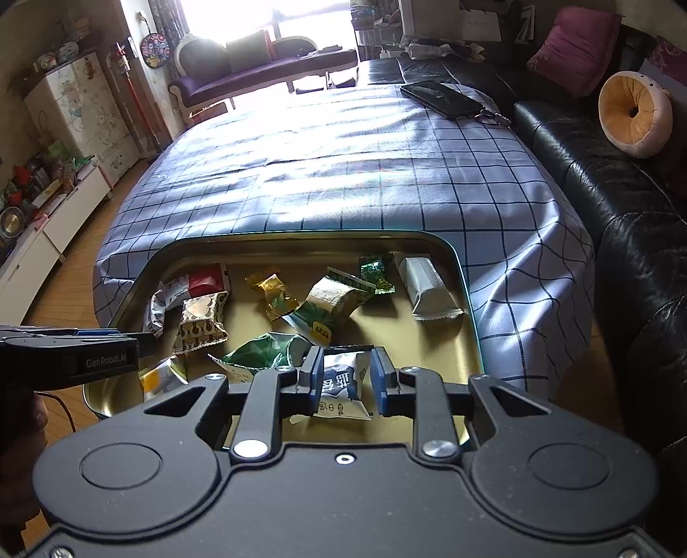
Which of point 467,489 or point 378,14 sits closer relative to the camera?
point 467,489

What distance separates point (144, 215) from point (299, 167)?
0.26 meters

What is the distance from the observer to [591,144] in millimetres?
780

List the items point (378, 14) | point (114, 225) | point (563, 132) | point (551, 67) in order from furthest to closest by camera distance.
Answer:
1. point (378, 14)
2. point (551, 67)
3. point (563, 132)
4. point (114, 225)

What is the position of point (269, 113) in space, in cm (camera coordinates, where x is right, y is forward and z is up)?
(-15.4, 56.4, 33.3)

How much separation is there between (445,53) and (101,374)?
214.4cm

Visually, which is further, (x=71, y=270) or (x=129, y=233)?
(x=71, y=270)

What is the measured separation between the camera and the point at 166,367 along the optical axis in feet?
0.73

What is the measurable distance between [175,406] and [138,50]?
3.10m

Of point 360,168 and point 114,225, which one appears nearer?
point 360,168

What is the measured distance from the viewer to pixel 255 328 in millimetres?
270

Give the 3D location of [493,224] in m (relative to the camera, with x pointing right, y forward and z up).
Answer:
(0.150, 0.302, 0.058)

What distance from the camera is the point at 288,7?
7.169 ft

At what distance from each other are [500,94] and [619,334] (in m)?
1.13

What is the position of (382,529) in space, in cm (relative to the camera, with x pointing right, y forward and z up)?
(0.5, 3.7, -3.7)

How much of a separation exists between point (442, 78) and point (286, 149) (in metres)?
1.31

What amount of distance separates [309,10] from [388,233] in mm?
3177

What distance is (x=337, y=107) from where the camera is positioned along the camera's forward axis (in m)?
0.53

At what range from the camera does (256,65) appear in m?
2.36

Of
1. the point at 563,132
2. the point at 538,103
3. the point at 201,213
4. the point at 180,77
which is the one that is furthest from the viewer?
the point at 180,77

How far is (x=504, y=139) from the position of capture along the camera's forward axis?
1.269ft

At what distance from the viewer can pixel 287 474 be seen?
0.162 ft

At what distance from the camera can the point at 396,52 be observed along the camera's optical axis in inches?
74.11
